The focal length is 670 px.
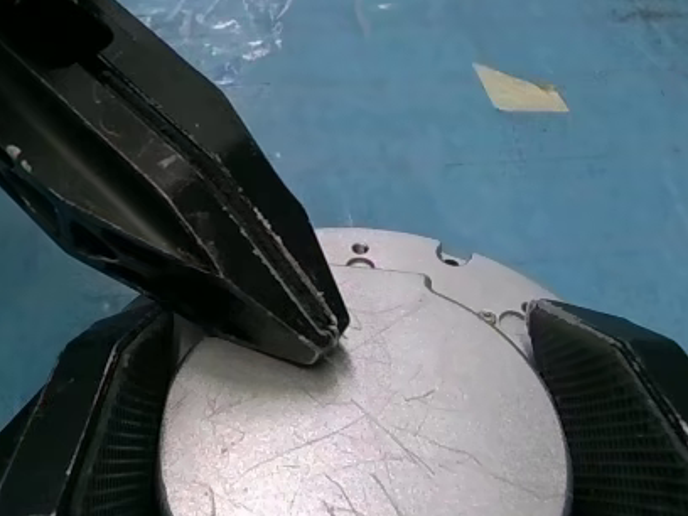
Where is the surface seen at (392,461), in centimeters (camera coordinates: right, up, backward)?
(0.6, -2.4, -8.0)

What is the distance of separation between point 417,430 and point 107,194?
0.049 metres

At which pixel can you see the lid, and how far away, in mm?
[385,481], 78 mm

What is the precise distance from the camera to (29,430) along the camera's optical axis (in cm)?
6.6

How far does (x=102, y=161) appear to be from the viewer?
0.085 metres

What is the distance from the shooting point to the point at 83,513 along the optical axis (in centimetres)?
6.0

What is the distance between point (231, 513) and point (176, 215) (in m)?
0.036

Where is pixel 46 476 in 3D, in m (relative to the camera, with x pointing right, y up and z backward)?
(-0.028, -0.021, -0.060)

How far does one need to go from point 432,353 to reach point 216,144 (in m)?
0.041

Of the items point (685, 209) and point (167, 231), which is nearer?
point (167, 231)

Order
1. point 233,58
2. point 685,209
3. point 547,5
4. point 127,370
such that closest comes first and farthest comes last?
point 127,370, point 685,209, point 233,58, point 547,5

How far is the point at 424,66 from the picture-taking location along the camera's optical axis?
0.240 metres

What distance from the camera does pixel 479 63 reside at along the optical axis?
0.802 ft

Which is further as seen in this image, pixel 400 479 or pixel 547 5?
pixel 547 5

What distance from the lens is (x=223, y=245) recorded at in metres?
0.083

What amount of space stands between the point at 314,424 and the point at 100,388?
2.7 cm

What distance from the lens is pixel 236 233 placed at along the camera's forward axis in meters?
0.085

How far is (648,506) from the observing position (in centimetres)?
7.2

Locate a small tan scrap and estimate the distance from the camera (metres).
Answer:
(520, 88), 0.236 metres
